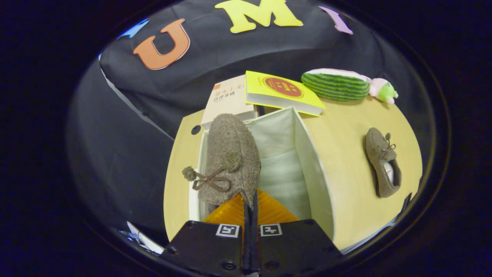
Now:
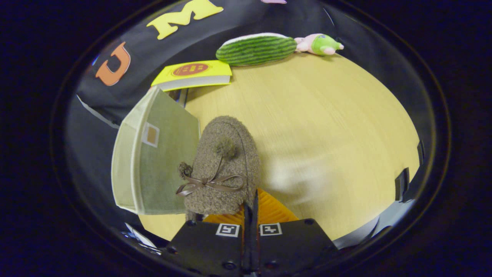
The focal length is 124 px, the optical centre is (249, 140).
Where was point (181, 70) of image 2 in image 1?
[274, 84]
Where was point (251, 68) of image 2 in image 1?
[334, 103]
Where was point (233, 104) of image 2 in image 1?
[333, 141]
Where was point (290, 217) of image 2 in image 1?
on the gripper
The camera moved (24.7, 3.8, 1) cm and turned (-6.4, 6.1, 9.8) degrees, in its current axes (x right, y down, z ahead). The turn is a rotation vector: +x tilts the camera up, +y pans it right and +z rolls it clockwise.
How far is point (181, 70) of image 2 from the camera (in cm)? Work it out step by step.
Match in image 1: (274, 84)
Lens distortion: too large to triangulate
Depth by eye ≈ 32.2 cm
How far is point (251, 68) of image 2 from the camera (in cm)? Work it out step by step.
Match in image 1: (334, 103)
Lens distortion: too large to triangulate
Depth by eye ≈ 37.7 cm
